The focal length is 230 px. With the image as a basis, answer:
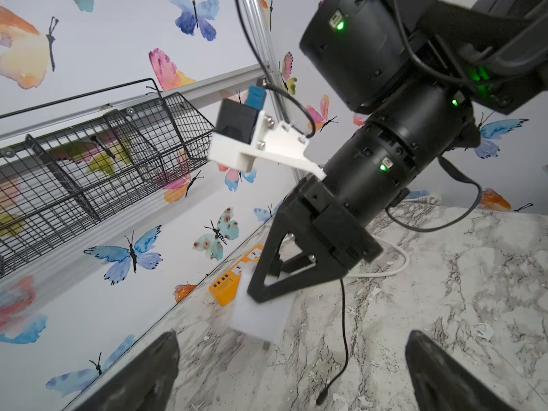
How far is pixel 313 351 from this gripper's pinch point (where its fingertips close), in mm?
317

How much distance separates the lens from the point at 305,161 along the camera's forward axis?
15.1cm

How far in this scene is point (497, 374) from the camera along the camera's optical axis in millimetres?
264

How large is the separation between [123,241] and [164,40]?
41.5cm

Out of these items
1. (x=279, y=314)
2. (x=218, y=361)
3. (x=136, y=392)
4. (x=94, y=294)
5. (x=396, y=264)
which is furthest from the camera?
(x=94, y=294)

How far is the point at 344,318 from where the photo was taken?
1.269 feet

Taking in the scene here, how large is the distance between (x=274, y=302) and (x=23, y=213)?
1.515 feet

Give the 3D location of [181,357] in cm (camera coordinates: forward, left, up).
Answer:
(42.8, 16.6, -25.9)

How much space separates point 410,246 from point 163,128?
1.885 feet

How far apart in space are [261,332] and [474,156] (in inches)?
24.15

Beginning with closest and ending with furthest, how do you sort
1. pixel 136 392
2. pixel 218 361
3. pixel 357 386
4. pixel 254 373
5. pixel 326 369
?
pixel 136 392, pixel 357 386, pixel 326 369, pixel 254 373, pixel 218 361

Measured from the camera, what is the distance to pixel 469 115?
134 mm

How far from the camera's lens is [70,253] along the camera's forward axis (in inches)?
17.72

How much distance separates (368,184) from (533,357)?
351 mm

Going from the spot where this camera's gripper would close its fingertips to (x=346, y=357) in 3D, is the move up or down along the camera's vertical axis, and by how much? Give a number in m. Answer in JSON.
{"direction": "down", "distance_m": 0.161}

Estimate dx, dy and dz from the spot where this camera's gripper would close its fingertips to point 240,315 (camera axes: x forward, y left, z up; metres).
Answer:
(0.083, 0.031, -0.027)

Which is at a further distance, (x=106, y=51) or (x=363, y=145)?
(x=106, y=51)

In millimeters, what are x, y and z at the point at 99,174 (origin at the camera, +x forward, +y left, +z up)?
(461, 330, 54)

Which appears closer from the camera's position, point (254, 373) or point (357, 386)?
point (357, 386)

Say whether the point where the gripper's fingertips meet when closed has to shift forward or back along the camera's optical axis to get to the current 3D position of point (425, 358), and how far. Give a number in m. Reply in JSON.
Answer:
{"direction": "back", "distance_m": 0.023}

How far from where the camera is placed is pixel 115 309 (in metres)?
0.508

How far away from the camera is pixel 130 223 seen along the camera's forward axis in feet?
1.692

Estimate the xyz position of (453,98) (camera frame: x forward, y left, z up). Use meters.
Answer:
(0.129, -0.105, 0.058)

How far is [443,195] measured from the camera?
587 millimetres

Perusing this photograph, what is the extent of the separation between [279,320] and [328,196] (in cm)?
10.2

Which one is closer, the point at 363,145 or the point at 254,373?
the point at 363,145

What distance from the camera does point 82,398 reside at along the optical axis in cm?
45.1
